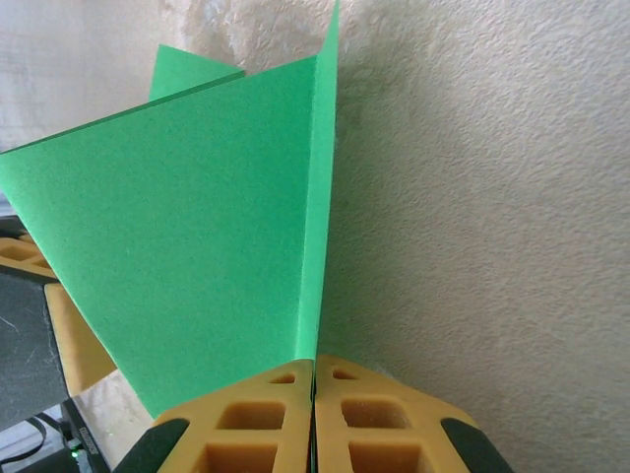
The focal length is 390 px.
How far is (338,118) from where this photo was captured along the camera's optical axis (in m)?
0.094

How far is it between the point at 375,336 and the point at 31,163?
94mm

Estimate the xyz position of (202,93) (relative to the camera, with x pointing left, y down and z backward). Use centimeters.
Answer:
(2.6, -3.3, -9.0)

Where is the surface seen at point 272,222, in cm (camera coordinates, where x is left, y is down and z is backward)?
(1.0, -0.3, -9.7)

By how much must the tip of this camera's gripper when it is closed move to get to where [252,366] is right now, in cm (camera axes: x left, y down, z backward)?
(1.7, 0.2, -1.2)

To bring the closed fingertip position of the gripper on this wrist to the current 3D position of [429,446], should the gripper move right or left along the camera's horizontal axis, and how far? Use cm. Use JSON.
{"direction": "right", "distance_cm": 1.6}

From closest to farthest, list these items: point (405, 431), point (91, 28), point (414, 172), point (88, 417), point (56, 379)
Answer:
point (405, 431)
point (414, 172)
point (56, 379)
point (91, 28)
point (88, 417)

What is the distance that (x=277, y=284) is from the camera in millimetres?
101

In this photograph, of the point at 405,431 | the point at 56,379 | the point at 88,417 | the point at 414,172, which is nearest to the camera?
the point at 405,431

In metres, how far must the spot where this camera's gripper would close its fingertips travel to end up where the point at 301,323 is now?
0.014

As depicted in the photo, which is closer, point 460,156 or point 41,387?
point 460,156

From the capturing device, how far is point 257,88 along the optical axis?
0.091 meters

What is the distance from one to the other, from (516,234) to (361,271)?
0.039 meters

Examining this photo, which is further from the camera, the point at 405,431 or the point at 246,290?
the point at 246,290

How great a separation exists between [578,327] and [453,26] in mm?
58

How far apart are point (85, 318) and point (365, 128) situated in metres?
0.091

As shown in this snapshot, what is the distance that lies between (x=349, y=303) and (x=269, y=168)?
4.1 centimetres

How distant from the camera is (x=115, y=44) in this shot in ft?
0.590

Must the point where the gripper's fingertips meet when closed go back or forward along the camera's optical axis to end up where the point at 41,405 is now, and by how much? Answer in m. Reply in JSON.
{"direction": "forward", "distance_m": 0.022}

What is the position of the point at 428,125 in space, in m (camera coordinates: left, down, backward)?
(-0.024, -0.022, -0.078)

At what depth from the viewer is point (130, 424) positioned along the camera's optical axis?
29.1 centimetres

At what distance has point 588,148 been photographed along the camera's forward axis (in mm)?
60

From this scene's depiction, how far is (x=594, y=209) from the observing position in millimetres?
61

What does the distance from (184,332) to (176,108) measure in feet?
0.188

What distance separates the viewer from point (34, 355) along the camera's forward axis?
11.2cm

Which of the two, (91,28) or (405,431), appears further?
(91,28)

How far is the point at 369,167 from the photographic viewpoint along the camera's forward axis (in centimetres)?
9.1
